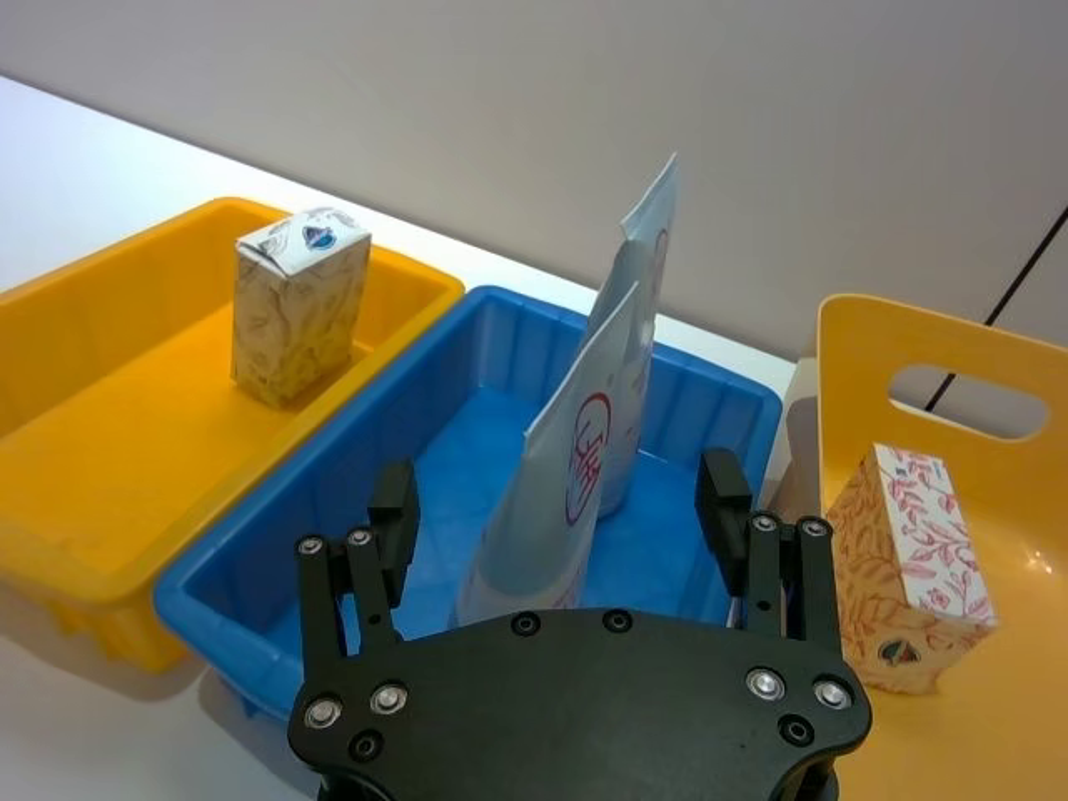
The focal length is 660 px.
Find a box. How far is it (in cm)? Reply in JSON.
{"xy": [913, 601], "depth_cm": 26.0}
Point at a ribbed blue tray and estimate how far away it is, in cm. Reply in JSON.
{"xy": [454, 404], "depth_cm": 37.3}
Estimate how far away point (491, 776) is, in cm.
9.3
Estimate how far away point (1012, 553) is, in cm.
36.3
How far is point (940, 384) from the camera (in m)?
0.465
